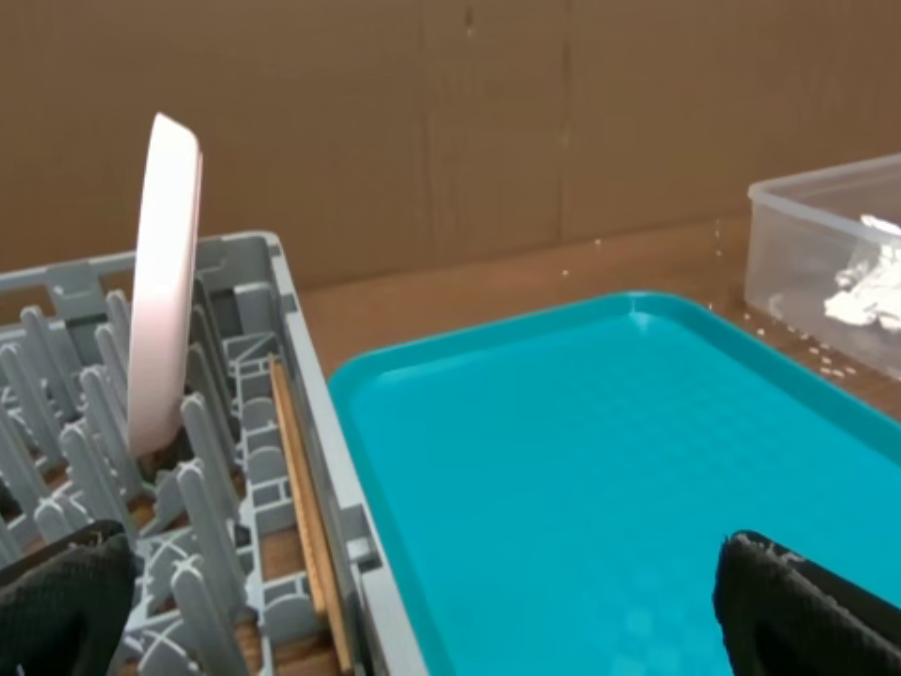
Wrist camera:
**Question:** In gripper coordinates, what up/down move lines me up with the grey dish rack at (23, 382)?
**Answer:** down: 107 millimeters

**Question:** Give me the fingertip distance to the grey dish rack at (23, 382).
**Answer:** ~352 millimeters

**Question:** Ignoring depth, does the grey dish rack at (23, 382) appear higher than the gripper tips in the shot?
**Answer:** yes

